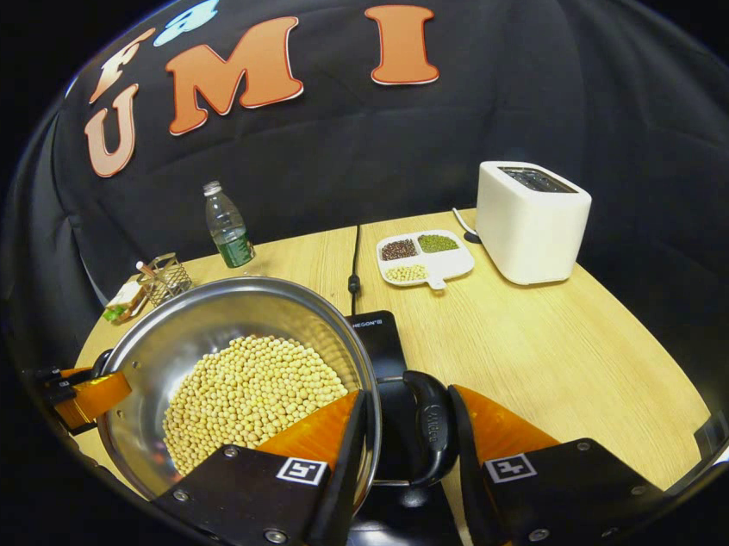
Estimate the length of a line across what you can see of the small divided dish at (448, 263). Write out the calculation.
Physical span ≈ 16.4 cm
Edge pixels: (379, 268), (470, 254)
Span in pixels = √((470 − 379)² + (268 − 254)²) = 92 px
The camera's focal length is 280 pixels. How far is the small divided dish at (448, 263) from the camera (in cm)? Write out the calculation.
Distance = focal length × physical span ÷ span in pixels = 280 × 16.4 ÷ 92 = 49.9 cm
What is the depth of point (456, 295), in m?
0.412
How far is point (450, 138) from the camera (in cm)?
62.6
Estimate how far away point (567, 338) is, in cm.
30.9
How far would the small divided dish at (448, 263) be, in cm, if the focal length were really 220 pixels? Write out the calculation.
Distance = focal length × physical span ÷ span in pixels = 220 × 16.4 ÷ 92 = 39.2 cm
